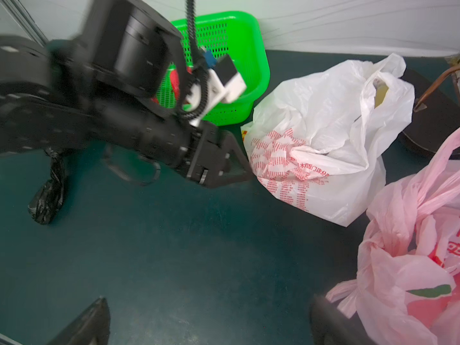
The end effector points straight at the bag at x=319, y=135 after shifting seven inches right and zero inches up.
Projected onto the approach axis, the distance from the fingertips to the bag at x=319, y=135 comes to twelve inches.
